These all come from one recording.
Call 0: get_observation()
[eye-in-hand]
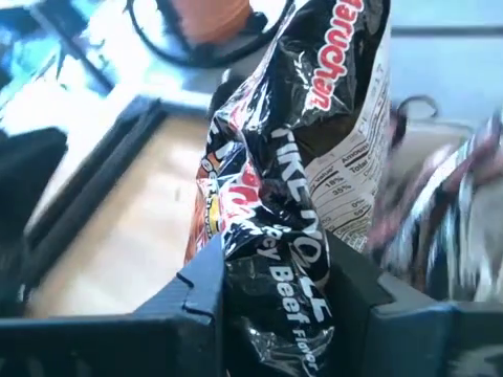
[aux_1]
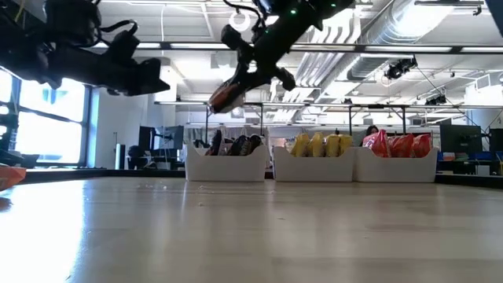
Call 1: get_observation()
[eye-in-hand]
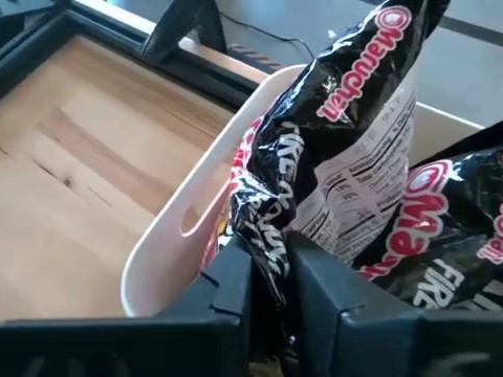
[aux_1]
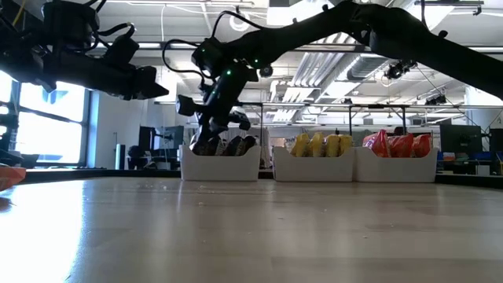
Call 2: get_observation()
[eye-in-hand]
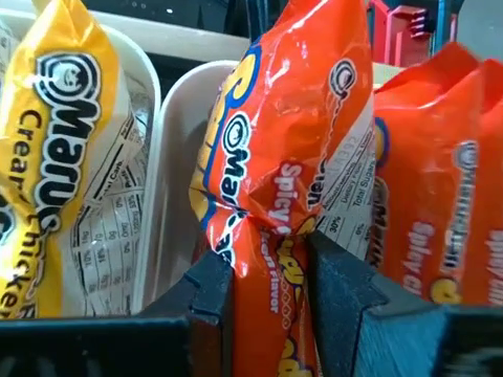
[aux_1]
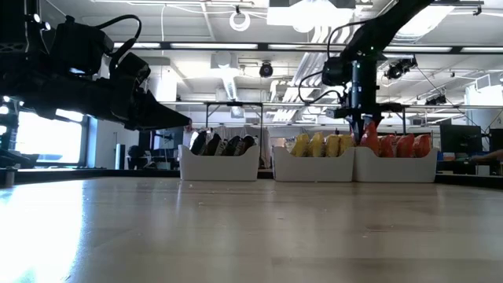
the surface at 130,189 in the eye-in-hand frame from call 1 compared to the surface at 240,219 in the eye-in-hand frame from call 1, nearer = the surface at 240,219 in the eye-in-hand frame from call 1
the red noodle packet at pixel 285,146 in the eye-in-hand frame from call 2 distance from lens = 8.0 centimetres
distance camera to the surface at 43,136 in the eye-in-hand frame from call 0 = 19.2 centimetres
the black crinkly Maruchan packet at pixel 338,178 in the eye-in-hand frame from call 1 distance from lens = 10.6 centimetres
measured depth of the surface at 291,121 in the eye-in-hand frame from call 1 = 9.5 centimetres
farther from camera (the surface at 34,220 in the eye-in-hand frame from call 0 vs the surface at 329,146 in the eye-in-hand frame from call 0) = the surface at 34,220 in the eye-in-hand frame from call 0
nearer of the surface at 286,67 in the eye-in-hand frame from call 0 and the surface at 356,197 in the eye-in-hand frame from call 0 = the surface at 286,67 in the eye-in-hand frame from call 0
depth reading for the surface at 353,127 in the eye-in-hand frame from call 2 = 9.0 centimetres
